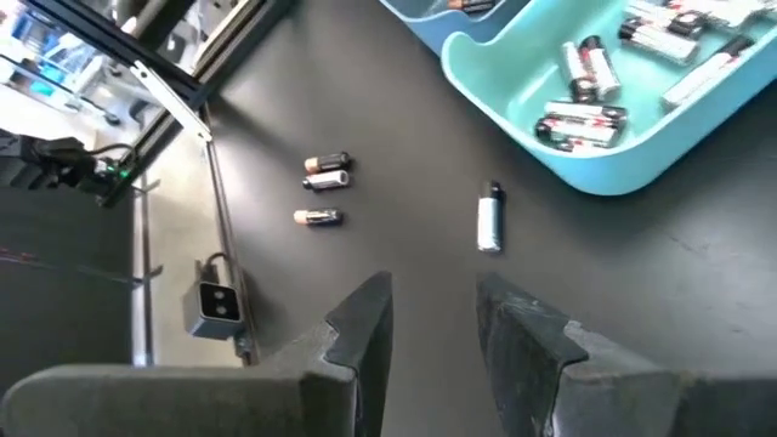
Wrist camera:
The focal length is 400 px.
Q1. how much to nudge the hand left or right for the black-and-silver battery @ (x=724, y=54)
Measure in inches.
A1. right 7.0 in

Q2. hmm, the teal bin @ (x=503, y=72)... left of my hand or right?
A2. right

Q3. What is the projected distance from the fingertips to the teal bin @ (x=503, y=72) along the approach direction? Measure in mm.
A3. approx. 208 mm

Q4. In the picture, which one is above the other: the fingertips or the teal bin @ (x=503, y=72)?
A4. the teal bin @ (x=503, y=72)

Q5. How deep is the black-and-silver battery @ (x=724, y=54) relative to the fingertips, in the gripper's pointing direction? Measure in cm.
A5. approx. 14.5 cm

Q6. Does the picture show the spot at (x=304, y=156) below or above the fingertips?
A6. above

